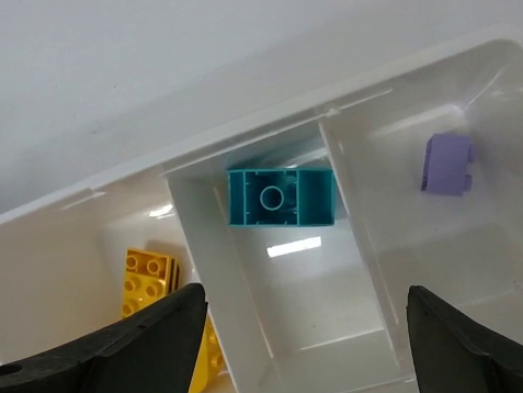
Quick one: tapping the square purple brick at (448,152) to move it farther from the yellow-orange plastic brick at (209,358). left or right side, as seen in the image?
left
Seen by the camera, which item is not farther right, the yellow-orange plastic brick at (209,358) or the square purple brick at (448,152)?
the yellow-orange plastic brick
